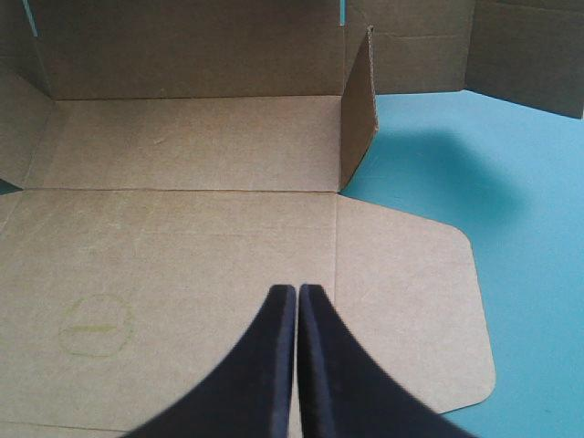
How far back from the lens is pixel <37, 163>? 410 mm
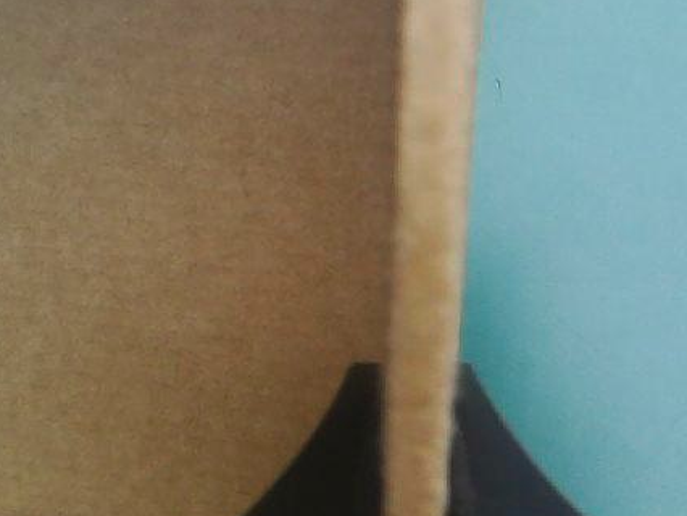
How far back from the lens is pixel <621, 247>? 375 mm
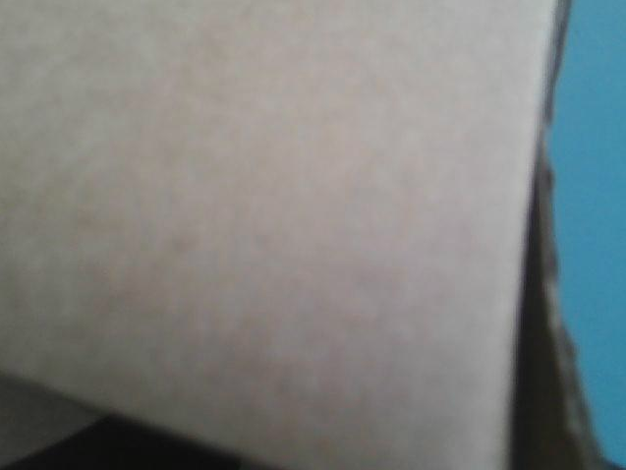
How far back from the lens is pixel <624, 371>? 220 mm
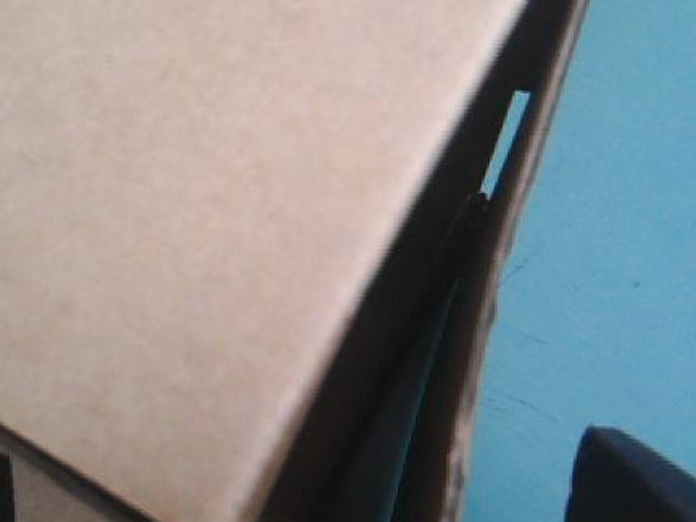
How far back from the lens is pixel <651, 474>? 106 mm
